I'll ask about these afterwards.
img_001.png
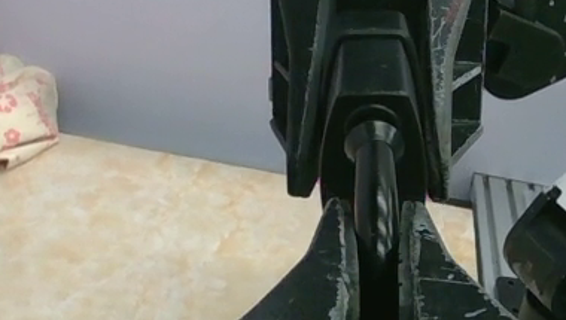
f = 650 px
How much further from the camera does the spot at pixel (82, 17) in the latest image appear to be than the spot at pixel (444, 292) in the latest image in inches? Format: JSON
{"value_in": 29.1}
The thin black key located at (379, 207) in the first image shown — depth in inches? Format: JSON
{"value_in": 5.0}
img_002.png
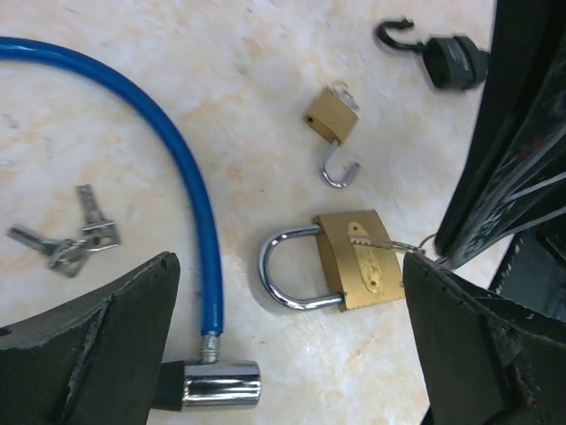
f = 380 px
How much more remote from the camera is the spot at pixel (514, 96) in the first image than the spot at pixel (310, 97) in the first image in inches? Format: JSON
{"value_in": 6.1}
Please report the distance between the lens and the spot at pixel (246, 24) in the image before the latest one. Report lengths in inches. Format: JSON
{"value_in": 30.8}
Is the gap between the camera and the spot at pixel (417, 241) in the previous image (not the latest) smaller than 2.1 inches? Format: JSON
{"value": false}
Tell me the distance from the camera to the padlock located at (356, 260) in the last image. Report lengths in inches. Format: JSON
{"value_in": 10.0}
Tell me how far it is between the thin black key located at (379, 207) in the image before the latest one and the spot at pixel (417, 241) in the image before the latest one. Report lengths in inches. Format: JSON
{"value_in": 0.5}
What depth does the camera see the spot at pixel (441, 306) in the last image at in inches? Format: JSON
{"value_in": 4.3}
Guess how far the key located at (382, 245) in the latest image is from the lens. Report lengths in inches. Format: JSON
{"value_in": 10.5}
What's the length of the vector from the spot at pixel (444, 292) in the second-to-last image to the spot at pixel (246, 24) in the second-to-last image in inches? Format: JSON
{"value_in": 28.3}
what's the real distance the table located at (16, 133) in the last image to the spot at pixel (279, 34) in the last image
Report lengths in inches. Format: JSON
{"value_in": 8.2}
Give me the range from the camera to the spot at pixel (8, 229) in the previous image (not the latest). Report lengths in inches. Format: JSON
{"value_in": 25.6}
